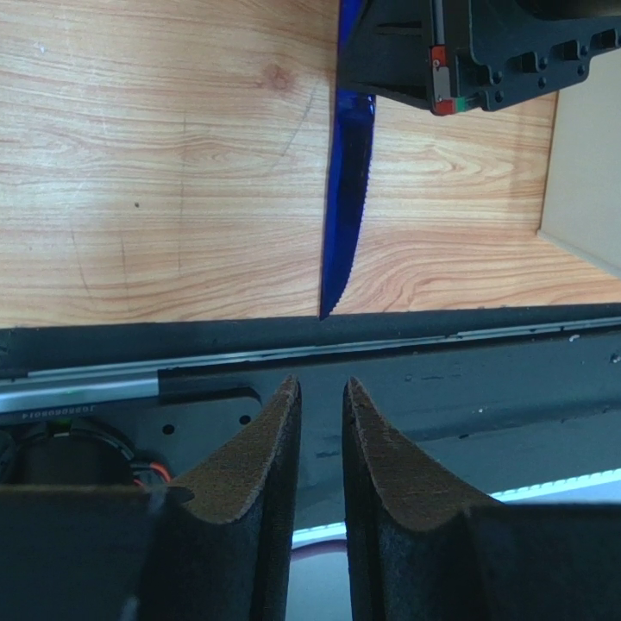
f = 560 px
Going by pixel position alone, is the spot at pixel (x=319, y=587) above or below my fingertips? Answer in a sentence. In the shot, the spot at pixel (x=319, y=587) is below the fingertips.
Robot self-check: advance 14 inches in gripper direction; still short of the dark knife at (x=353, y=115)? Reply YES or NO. NO
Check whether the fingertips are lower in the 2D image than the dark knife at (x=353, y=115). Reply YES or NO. YES.
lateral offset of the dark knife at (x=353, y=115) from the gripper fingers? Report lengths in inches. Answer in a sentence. For the fingers to line up with the dark knife at (x=353, y=115), the hand should shift 0.5 inches to the right.
